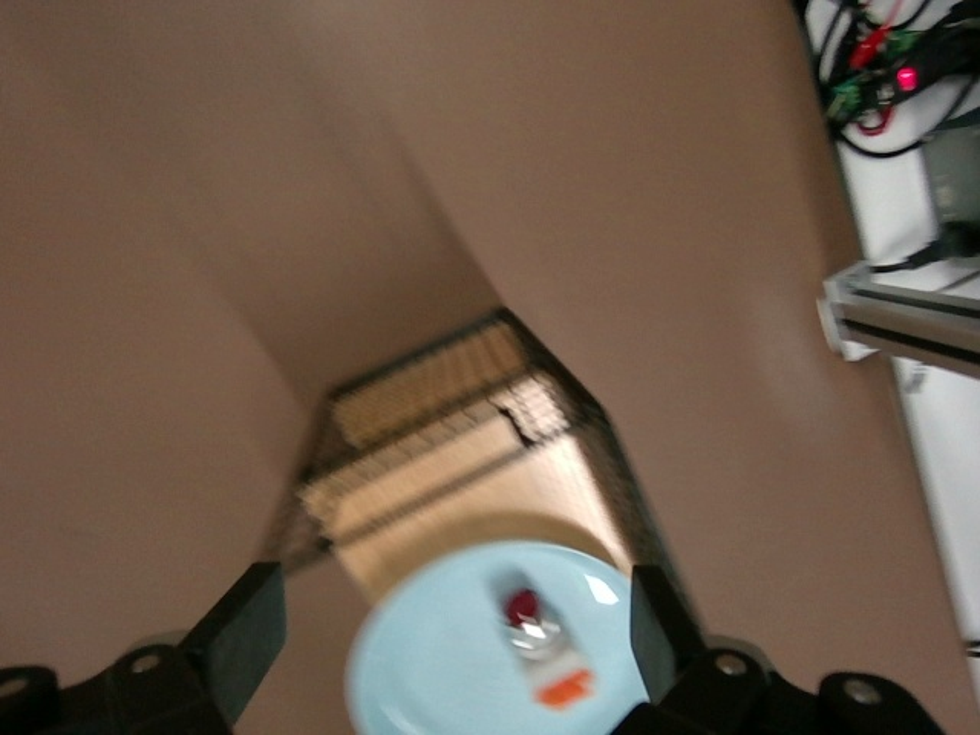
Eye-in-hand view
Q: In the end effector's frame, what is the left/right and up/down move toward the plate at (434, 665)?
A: left: 27mm; down: 133mm
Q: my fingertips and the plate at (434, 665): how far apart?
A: 230mm
